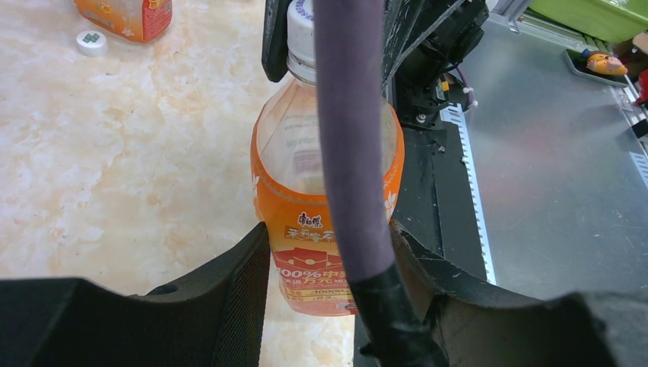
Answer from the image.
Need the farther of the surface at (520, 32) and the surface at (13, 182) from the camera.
surface at (520, 32)

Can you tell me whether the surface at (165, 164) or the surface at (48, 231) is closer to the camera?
surface at (48, 231)

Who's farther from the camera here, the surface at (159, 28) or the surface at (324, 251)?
surface at (159, 28)

